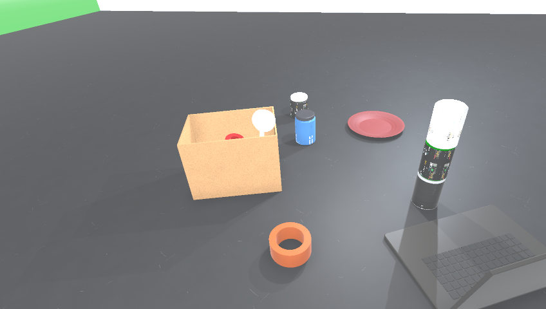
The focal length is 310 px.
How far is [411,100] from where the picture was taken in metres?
1.512

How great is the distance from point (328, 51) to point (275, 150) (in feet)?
5.144

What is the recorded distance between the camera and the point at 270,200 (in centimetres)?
100.8

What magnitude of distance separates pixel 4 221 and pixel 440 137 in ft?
4.484

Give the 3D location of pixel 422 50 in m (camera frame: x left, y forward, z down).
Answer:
(-1.026, 2.112, -0.713)

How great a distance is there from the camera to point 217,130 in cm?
111.7

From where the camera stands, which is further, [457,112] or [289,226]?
[289,226]

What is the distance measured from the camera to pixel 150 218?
0.983m

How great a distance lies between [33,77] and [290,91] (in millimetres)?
1992

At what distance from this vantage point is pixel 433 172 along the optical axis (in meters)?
0.843

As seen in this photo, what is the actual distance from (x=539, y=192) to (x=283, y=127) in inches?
36.35

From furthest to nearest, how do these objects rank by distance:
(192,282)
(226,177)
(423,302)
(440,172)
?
(226,177) > (440,172) > (192,282) > (423,302)

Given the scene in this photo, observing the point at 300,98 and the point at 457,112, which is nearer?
the point at 457,112

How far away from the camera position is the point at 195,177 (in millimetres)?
986

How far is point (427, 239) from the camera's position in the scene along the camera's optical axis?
2.688 ft

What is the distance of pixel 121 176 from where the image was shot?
118.2cm

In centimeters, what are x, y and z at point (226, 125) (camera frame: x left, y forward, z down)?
(16.5, 110.7, -10.5)
